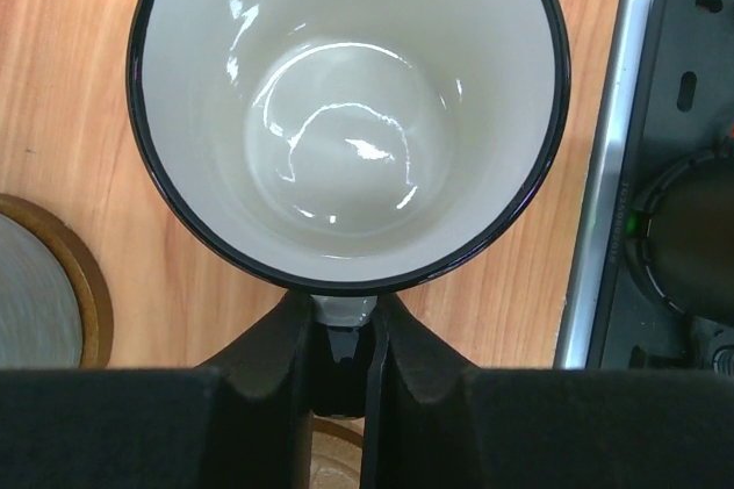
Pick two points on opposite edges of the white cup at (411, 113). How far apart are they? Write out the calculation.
True size ≈ 8.7 cm
Edge pixels: (131, 113), (566, 113)
Size in pixels = 566 − 131 = 435 px
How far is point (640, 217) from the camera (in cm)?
19.5
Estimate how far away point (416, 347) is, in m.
0.086
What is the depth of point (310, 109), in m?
0.130
